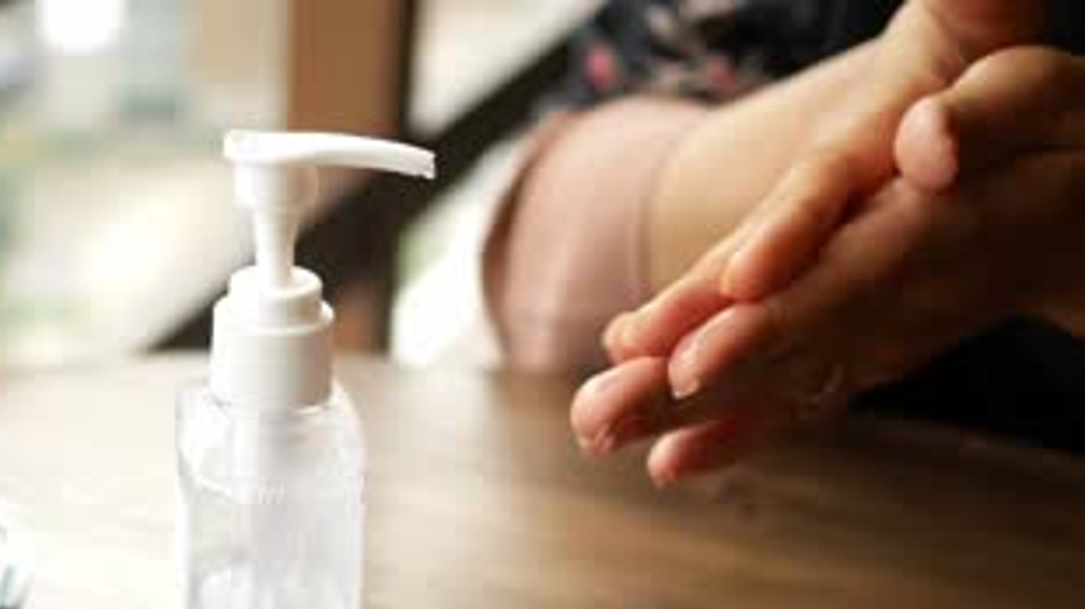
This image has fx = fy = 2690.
Query: What's the camera's distance to the pump nozzle @ (274, 285)? Reply in plain English.
Result: Its depth is about 56.1 cm.
Query: I'm curious how long the pump nozzle @ (274, 285) is. Reply in plain English.
Result: It's 6.9 cm long.
Query: Depth to the clear plastic bottle @ (267, 540), please. Reply in plain English.
Result: 61.0 cm or so.
